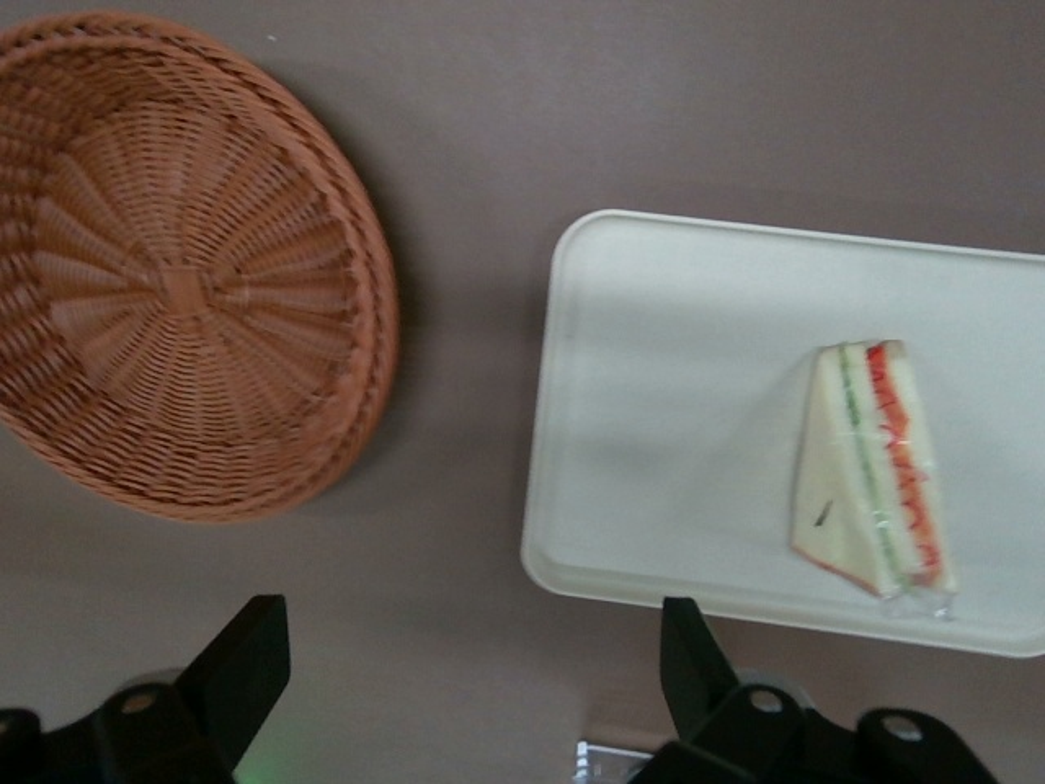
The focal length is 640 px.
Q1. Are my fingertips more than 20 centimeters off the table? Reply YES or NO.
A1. YES

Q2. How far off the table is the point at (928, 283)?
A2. 0.0 centimeters

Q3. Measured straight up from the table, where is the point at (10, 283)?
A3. 2.4 centimeters

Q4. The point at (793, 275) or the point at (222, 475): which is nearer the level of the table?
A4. the point at (793, 275)

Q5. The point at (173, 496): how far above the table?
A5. 4.6 centimeters

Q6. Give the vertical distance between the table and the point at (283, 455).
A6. 2.8 centimeters

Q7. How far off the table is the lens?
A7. 39.2 centimeters

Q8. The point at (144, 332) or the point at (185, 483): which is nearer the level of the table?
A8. the point at (144, 332)

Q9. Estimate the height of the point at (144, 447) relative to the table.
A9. 2.3 centimeters

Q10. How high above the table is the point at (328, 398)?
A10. 1.7 centimeters

